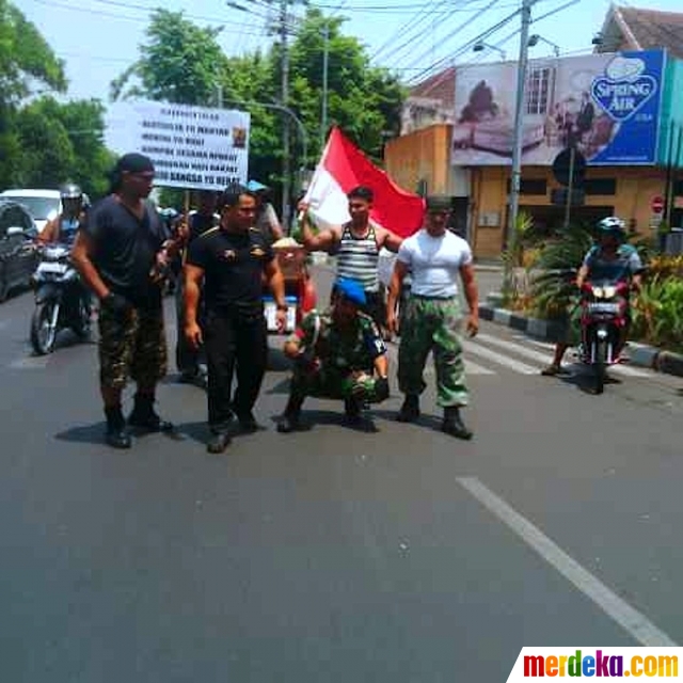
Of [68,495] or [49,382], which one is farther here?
[49,382]

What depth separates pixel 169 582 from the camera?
4.15m

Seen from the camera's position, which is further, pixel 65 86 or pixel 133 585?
pixel 65 86

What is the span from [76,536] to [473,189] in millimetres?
33316

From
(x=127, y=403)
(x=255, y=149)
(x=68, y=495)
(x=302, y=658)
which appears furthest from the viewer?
(x=255, y=149)

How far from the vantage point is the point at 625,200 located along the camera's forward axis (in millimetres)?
32625

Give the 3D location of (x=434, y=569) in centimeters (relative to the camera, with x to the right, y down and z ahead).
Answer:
(42, 101, 438)

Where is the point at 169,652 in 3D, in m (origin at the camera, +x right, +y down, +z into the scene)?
(-0.62, 1.11, 3.51)

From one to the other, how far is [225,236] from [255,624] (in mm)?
3326

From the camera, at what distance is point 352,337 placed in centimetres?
727

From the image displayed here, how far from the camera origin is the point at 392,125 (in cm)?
4741

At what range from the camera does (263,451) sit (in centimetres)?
641

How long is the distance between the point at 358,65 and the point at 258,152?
5.74m

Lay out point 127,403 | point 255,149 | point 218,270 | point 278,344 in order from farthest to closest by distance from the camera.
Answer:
point 255,149, point 278,344, point 127,403, point 218,270

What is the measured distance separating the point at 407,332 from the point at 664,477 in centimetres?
220

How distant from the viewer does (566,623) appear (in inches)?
151

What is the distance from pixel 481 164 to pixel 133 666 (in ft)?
111

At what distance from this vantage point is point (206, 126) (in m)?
10.5

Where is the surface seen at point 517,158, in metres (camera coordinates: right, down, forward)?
(4.31, -4.49, 24.09)

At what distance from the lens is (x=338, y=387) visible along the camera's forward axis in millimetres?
7195

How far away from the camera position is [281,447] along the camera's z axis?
6543 millimetres

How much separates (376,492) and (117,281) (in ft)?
7.35

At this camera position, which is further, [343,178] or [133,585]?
[343,178]
